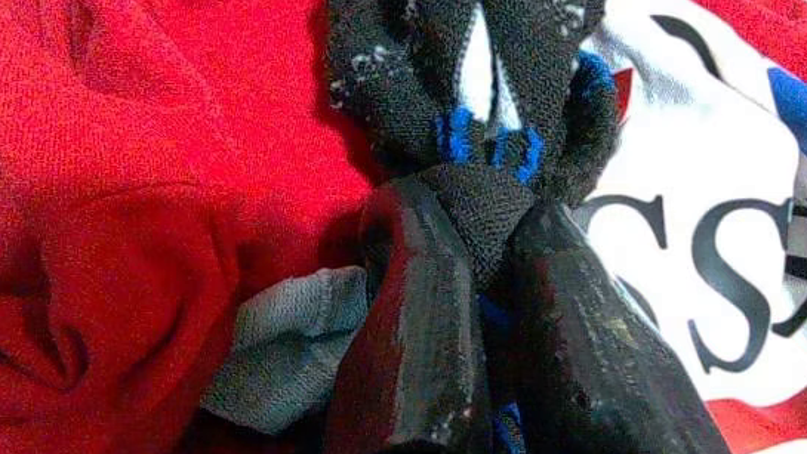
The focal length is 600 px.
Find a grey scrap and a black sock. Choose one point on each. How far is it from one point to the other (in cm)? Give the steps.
Grey scrap: pixel (283, 354), depth ≈ 9.9 cm
Black sock: pixel (467, 21), depth ≈ 9.9 cm
Offset across the image ≈ 6.3 cm
Depth offset = 9.9 − 9.9 = 0.0 cm
Distance = √(offset across the image² + depth offset²) = √(6.3² + 0.0²) = 6.3 cm
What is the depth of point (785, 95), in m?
0.12
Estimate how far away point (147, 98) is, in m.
0.10
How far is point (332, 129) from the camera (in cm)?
12.1
